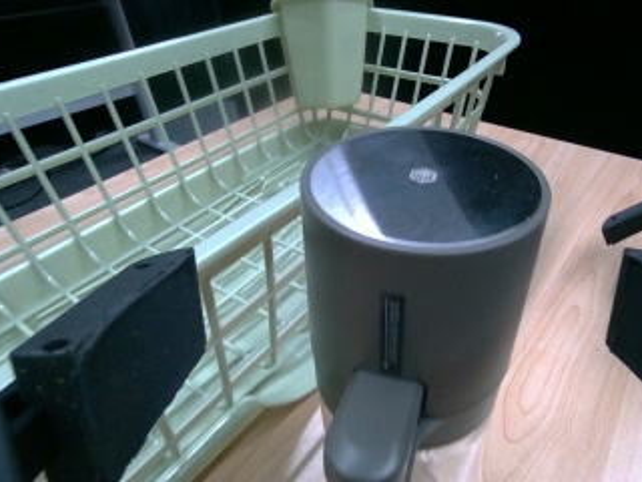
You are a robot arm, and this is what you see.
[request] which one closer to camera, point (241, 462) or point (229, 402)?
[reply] point (229, 402)
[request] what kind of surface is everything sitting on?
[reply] It's a light tabletop with a wood-grain look.
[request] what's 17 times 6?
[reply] 102
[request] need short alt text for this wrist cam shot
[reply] Grey cylindrical object beside a pale green plastic basket
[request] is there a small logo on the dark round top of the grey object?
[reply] Yes, a small white one.
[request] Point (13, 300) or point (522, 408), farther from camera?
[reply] point (13, 300)
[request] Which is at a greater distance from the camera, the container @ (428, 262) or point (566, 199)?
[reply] point (566, 199)
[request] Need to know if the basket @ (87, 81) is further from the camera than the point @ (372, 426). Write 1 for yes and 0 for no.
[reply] 1
